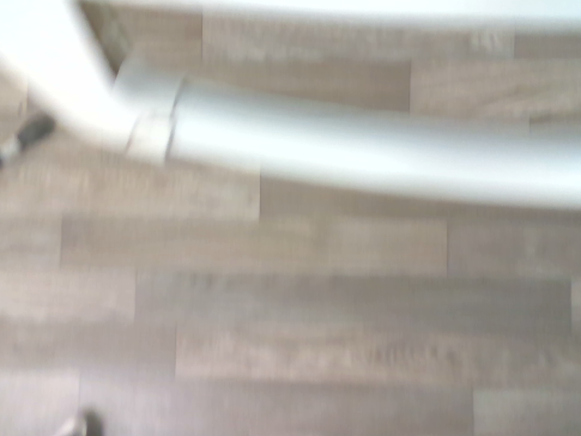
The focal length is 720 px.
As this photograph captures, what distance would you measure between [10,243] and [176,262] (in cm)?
20.7

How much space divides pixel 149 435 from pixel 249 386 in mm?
134

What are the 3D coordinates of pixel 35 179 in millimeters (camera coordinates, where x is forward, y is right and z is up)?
(879, -312, 48)

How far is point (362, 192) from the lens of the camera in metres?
0.86

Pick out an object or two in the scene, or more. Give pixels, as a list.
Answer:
- door handle (355,152)

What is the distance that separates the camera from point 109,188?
0.88 m

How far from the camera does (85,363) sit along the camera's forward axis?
0.88 meters

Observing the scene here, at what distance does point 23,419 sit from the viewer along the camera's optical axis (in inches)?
34.79

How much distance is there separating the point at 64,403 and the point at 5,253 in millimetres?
195

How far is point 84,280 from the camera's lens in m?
0.88

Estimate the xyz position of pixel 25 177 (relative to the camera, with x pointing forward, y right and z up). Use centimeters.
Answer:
(87.9, -32.4, 4.9)

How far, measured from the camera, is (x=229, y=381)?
87.1 centimetres

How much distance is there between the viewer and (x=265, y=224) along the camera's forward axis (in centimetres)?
86.8

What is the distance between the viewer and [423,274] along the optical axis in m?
0.86

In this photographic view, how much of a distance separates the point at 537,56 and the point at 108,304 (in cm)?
59.3
